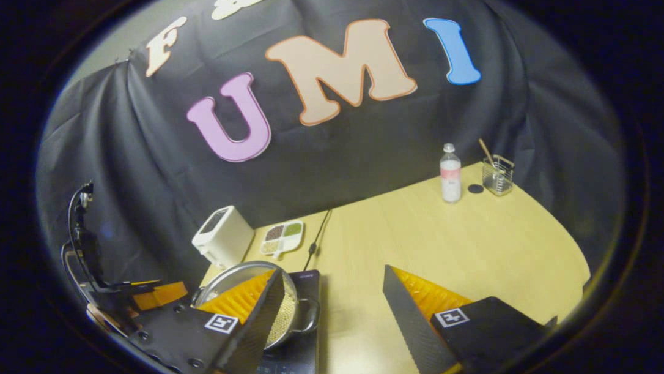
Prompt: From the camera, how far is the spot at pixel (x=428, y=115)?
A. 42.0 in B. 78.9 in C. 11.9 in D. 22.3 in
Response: D

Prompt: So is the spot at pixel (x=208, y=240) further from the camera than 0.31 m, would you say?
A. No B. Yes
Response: B

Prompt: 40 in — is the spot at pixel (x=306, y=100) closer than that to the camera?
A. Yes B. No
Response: A

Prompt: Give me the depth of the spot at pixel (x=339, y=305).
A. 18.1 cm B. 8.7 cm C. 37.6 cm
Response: C

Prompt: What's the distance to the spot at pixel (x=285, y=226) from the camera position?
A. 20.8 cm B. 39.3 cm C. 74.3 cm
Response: C

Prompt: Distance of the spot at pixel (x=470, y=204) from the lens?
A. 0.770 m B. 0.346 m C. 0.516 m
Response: C

